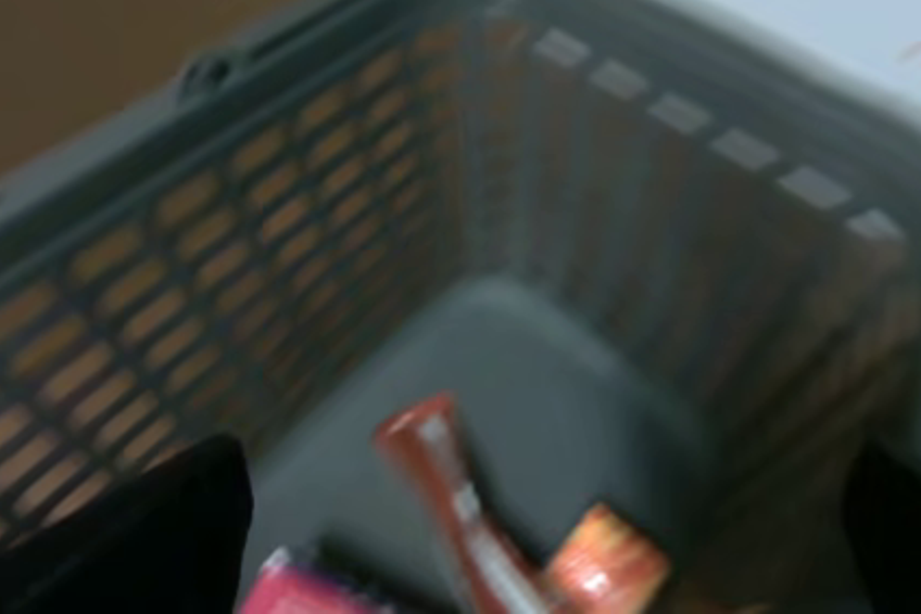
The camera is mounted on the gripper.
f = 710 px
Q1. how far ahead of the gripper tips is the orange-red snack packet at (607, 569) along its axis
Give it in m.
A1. 0.187 metres

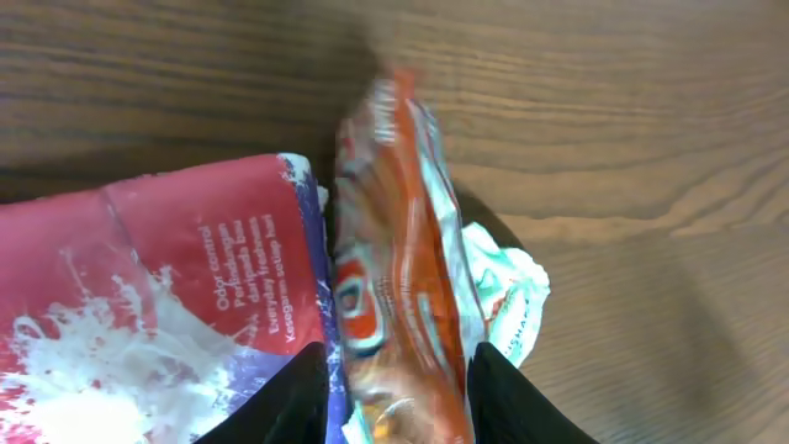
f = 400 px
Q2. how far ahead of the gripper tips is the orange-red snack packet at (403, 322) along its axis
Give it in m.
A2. 0.020 metres

